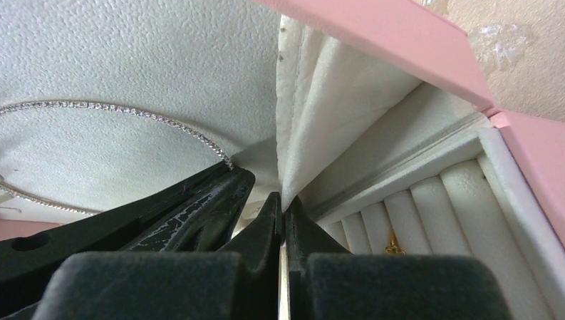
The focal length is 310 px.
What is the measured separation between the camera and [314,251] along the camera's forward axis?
0.255 ft

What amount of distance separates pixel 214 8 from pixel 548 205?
0.318 feet

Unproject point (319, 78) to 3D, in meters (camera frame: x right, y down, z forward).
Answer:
(0.010, -0.022, 0.085)

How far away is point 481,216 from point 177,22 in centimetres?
10.3

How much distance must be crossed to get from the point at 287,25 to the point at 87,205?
15.6cm

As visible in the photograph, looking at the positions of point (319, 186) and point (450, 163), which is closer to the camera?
point (450, 163)

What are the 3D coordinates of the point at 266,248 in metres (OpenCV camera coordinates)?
(-0.004, 0.023, 0.081)

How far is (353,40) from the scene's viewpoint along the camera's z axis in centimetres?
6.7

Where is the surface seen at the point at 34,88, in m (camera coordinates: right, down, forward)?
(-0.085, -0.025, 0.106)

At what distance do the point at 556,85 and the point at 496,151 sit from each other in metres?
0.089

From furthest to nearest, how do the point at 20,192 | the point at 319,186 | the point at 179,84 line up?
1. the point at 20,192
2. the point at 319,186
3. the point at 179,84

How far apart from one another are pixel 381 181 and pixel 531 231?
44 millimetres

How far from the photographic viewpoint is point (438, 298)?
0.030 m

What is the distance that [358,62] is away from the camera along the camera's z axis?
3.26 inches

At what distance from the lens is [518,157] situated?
0.238ft

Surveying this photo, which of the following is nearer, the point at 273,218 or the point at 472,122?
the point at 472,122

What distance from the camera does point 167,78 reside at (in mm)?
103

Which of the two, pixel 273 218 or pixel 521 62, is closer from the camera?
pixel 273 218

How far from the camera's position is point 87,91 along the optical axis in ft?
0.352

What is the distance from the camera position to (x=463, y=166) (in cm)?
9.0

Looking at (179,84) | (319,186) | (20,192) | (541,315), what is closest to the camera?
(541,315)

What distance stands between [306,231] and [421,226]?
0.140 ft

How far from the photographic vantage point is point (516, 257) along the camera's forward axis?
0.266 feet
